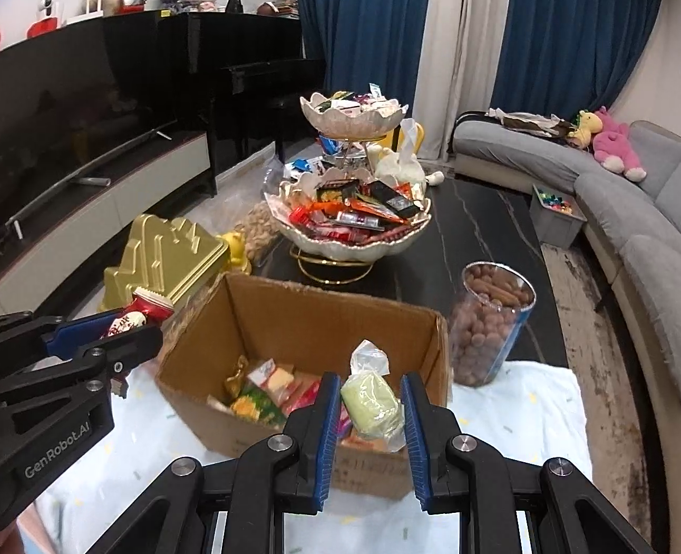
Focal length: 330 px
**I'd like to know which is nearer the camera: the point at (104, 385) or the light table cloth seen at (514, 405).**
Between the point at (104, 385) and the light table cloth seen at (514, 405), the one more in the foreground is the point at (104, 385).

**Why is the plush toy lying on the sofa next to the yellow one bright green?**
It isn't green; it's pink.

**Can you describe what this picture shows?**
Robot grippers are working at a living room table with a box of packaged snacks, a tiered stand full of treats and a clear tub, with a grey sofa and curtains behind.

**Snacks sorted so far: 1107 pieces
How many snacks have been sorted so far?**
1107 pieces

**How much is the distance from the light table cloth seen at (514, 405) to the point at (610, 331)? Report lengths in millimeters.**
A straight line from the light table cloth seen at (514, 405) to the point at (610, 331) would be 1056 mm long.

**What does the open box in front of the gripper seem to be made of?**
It seems to be made of brown cardboard.

